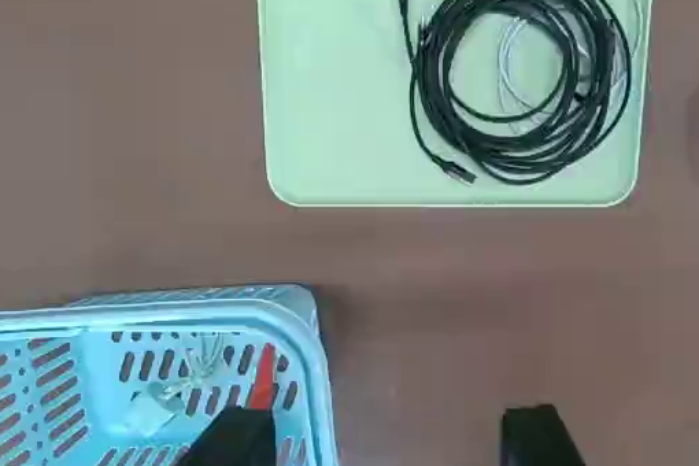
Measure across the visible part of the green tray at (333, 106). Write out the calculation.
Real span ≈ 38.3 cm
Opposite edges: (261, 63), (647, 67)
Apparent span = √((647 − 261)² + (67 − 63)²) = 386 px
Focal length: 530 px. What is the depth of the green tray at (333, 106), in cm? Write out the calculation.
Distance from the camera = focal length × real span / apparent span = 530 × 38.3 / 386 = 52.6 cm
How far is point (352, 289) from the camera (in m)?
0.57
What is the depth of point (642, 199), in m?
0.56
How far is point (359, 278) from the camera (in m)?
0.57
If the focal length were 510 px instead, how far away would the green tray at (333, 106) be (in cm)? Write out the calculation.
Distance from the camera = focal length × real span / apparent span = 510 × 38.3 / 386 = 50.6 cm
